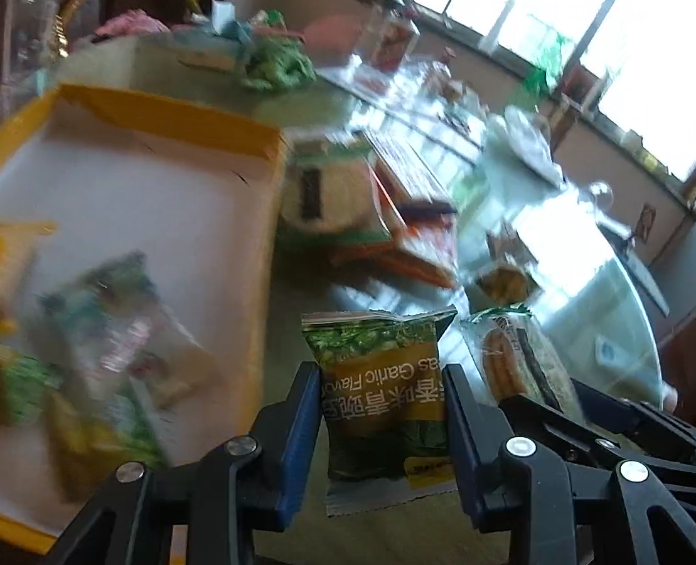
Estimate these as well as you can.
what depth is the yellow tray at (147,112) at approximately 27.7cm
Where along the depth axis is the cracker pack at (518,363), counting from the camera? approximately 16.8cm
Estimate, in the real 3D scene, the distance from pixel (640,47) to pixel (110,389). approximately 199.2cm
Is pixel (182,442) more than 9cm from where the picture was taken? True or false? true
